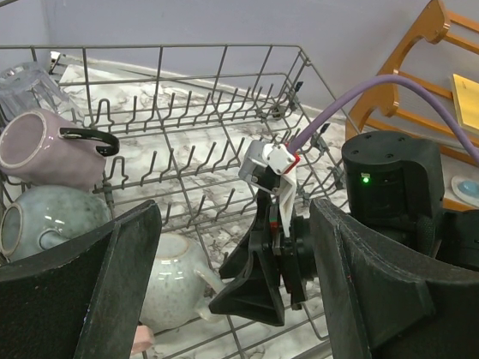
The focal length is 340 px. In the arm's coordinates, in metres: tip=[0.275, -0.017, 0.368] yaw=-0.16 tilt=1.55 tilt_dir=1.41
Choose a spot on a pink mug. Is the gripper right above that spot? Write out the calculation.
Pink mug: at (43, 149)
Where the gripper would land: (165, 350)
Gap right in the image ≈ -0.165 m
Gap up in the image ≈ 0.157 m
Image right, in the arm's axes = (cos(yaw), sin(yaw)) = (cos(-0.16), sin(-0.16)) = (0.987, -0.159)
Image up, in the arm's axes = (-sin(yaw), cos(yaw)) = (0.159, 0.987)
Move = gap right × image right + gap up × image up = -0.165 × (0.987, -0.159) + 0.157 × (0.159, 0.987) = (-0.138, 0.181) m
Target = tip + move = (0.275, -0.017) + (-0.138, 0.181) = (0.137, 0.164) m
Length of the move = √((-0.138)² + 0.181²) = 0.228 m
Lined up (within 0.02 m)? 0.228 ≥ 0.02, so no
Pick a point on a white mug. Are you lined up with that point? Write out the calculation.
White mug: at (182, 273)
Where the gripper would land: (165, 350)
Gap right in the image ≈ 0.000 m
Gap up in the image ≈ 0.053 m
Image right, in the arm's axes = (cos(yaw), sin(yaw)) = (cos(-0.16), sin(-0.16)) = (0.987, -0.159)
Image up, in the arm's axes = (-sin(yaw), cos(yaw)) = (0.159, 0.987)
Move = gap right × image right + gap up × image up = 0.000 × (0.987, -0.159) + 0.053 × (0.159, 0.987) = (0.008, 0.052) m
Target = tip + move = (0.275, -0.017) + (0.008, 0.052) = (0.283, 0.035) m
Length of the move = √(0.008² + 0.052²) = 0.053 m
Lined up (within 0.02 m)? 0.053 ≥ 0.02, so no
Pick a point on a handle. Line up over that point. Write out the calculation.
Handle: at (68, 132)
Where the gripper would land: (165, 350)
Gap right in the image ≈ -0.148 m
Gap up in the image ≈ 0.182 m
Image right, in the arm's axes = (cos(yaw), sin(yaw)) = (cos(-0.16), sin(-0.16)) = (0.987, -0.159)
Image up, in the arm's axes = (-sin(yaw), cos(yaw)) = (0.159, 0.987)
Move = gap right × image right + gap up × image up = -0.148 × (0.987, -0.159) + 0.182 × (0.159, 0.987) = (-0.117, 0.203) m
Target = tip + move = (0.275, -0.017) + (-0.117, 0.203) = (0.158, 0.186) m
Length of the move = √((-0.117)² + 0.203²) = 0.234 m
Lined up to begin with (within 0.02 m)? 0.234 ≥ 0.02, so no
